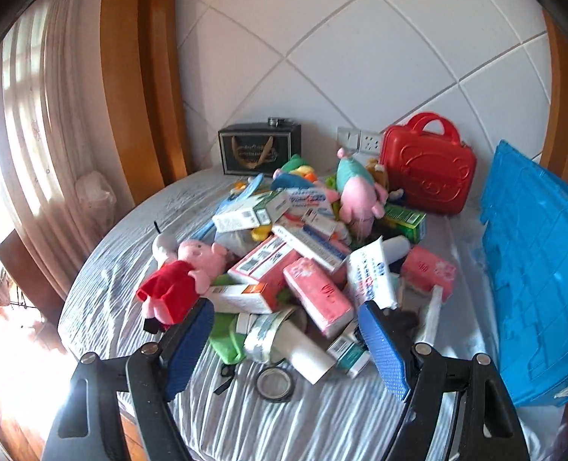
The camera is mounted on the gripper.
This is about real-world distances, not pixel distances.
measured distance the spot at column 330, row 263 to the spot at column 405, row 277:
16.6 cm.
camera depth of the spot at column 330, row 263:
34.5 cm.
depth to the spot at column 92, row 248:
115.9 cm.
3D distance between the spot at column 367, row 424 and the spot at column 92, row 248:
170.0 cm.
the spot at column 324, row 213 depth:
43.4 cm.
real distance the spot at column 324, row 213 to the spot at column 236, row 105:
62.4 cm.
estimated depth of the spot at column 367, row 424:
21.9 cm.
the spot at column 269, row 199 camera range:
38.8 cm.
